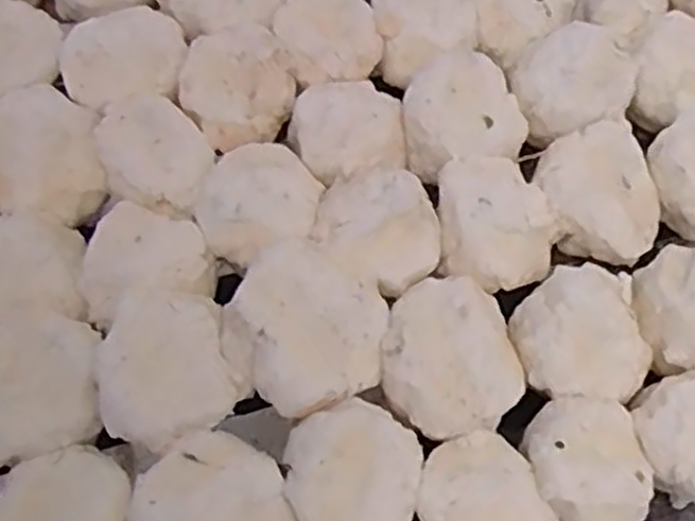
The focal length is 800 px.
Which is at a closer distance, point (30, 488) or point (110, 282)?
point (30, 488)

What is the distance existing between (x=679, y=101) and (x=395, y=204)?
199 mm

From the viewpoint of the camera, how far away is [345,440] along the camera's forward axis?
383mm

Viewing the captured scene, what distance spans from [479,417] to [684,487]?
0.12 meters

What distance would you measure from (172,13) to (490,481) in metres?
0.32

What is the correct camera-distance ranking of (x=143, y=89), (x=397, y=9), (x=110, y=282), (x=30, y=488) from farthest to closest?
1. (x=397, y=9)
2. (x=143, y=89)
3. (x=110, y=282)
4. (x=30, y=488)

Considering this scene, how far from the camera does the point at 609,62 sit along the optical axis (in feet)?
1.64

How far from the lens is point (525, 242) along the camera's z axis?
0.46 meters

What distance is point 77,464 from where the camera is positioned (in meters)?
0.38

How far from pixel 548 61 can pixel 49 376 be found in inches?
13.34

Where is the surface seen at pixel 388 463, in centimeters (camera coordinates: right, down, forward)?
(2.0, 9.7, 38.5)

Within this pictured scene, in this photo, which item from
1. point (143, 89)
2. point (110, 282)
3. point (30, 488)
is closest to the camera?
point (30, 488)

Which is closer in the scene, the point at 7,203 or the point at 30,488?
the point at 30,488

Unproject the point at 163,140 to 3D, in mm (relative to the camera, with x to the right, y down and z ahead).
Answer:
(-103, -67, 444)

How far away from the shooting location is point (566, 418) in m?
0.42

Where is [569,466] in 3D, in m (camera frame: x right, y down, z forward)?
(0.110, 0.102, 0.400)

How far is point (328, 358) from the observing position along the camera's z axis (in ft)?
1.31

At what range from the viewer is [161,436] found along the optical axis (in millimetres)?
379

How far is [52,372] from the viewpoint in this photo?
380 mm

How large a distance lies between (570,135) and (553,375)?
14.8 cm

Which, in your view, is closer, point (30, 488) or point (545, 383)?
point (30, 488)

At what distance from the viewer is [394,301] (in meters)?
0.44

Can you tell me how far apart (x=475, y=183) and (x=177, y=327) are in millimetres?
188
